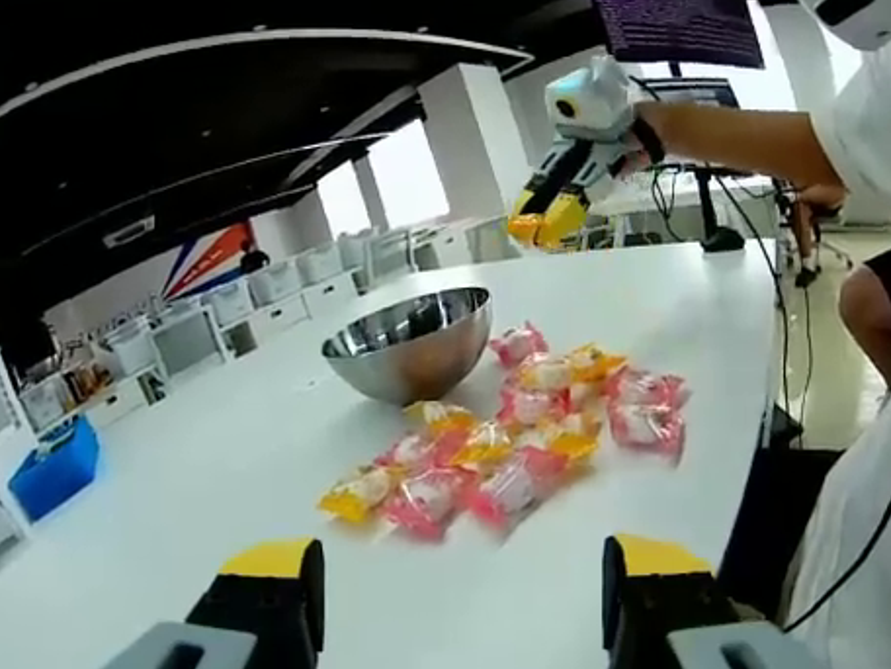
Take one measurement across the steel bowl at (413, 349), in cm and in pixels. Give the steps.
Physical span ≈ 15.6 cm
Edge pixels: (340, 376), (489, 326)
Span in the image = √((489 - 340)² + (376 - 326)²) = 157 px
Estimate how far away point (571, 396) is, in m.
0.34
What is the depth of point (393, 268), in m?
3.03
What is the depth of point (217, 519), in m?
0.33
